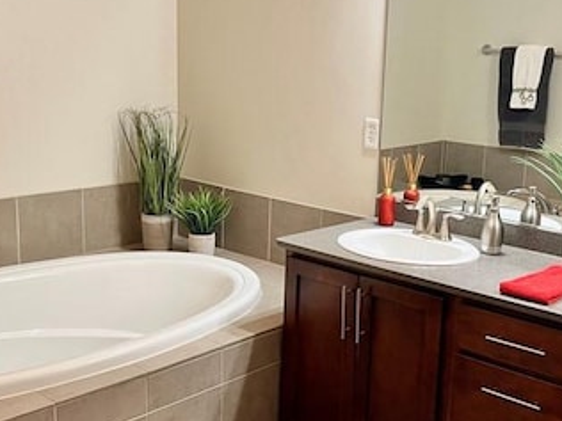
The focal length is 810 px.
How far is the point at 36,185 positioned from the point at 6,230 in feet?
0.71

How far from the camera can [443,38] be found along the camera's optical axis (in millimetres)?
2814

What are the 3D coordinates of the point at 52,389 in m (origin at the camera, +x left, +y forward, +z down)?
(0.60, 2.17, 0.48)

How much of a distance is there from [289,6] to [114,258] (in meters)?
1.22

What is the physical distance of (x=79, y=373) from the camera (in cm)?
224

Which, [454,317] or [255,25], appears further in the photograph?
[255,25]

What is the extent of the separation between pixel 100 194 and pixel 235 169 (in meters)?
0.58

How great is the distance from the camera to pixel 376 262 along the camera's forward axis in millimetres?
2435

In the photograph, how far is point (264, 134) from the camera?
339 cm

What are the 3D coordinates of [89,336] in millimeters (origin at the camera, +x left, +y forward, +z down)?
(726, 3115, 483)

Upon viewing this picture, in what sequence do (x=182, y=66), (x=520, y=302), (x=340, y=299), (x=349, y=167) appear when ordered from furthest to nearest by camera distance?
(x=182, y=66) > (x=349, y=167) > (x=340, y=299) > (x=520, y=302)

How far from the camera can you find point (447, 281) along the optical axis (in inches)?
89.2

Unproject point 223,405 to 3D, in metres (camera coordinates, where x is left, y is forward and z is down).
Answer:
(0.18, 2.55, 0.62)

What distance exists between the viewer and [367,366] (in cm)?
248

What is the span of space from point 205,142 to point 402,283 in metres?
1.54

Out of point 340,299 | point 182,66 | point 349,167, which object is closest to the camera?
point 340,299

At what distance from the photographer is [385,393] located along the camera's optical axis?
2.45 m

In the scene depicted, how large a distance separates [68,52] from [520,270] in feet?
6.45

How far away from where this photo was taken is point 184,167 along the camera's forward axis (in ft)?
12.3

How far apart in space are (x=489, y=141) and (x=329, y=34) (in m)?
0.77

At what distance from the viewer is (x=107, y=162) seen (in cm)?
349

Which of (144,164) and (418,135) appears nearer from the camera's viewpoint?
(418,135)
